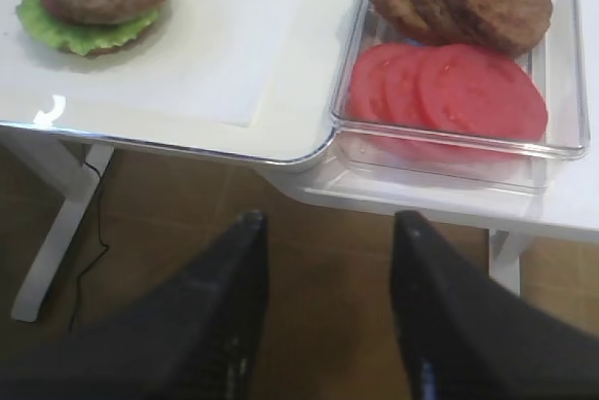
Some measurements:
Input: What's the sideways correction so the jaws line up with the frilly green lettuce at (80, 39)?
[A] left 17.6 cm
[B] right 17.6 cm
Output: [A]
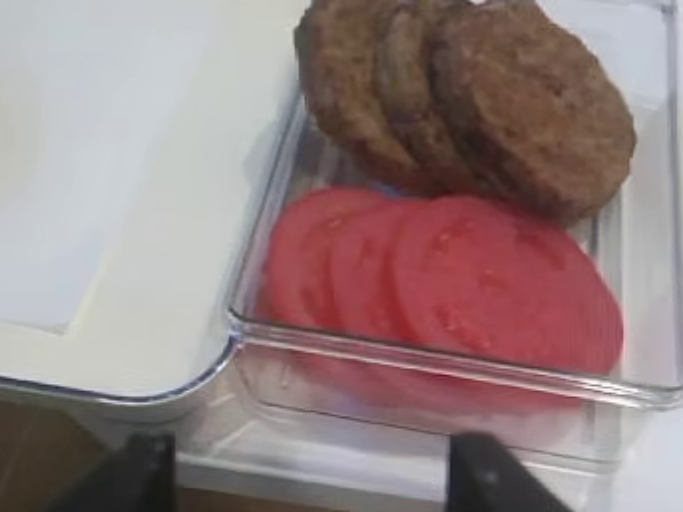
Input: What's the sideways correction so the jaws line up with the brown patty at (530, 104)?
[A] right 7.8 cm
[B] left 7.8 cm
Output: [A]
